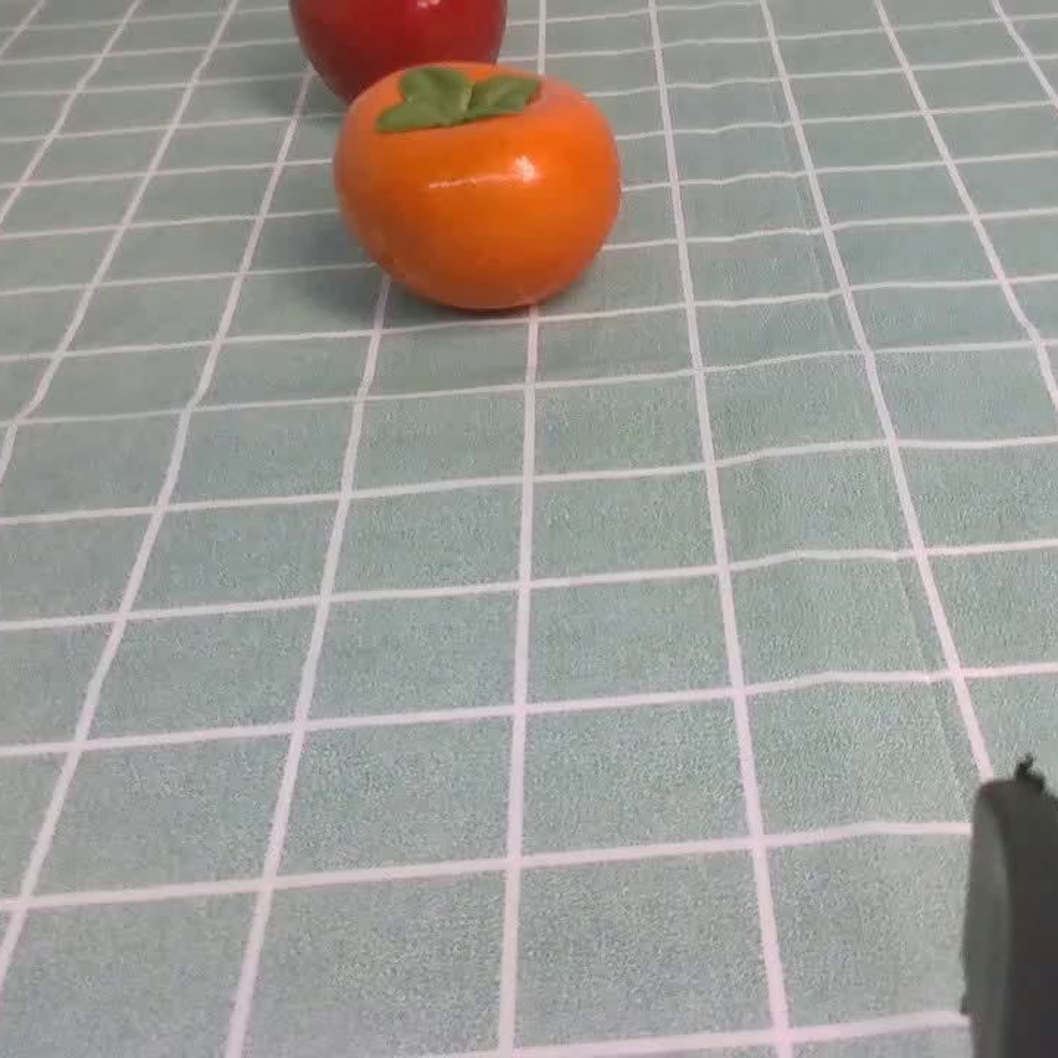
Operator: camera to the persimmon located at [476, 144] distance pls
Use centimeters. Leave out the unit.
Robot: 36.9
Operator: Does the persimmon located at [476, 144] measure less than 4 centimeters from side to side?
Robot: No.
